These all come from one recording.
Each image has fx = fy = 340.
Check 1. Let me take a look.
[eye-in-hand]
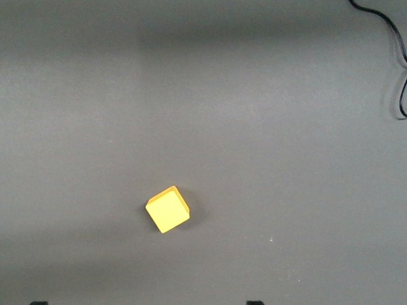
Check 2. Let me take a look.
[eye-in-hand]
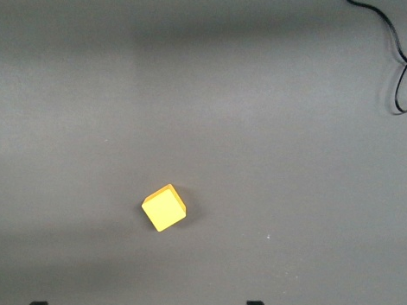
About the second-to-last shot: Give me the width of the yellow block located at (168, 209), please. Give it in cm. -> 6
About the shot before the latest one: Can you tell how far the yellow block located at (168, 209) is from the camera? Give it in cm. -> 51
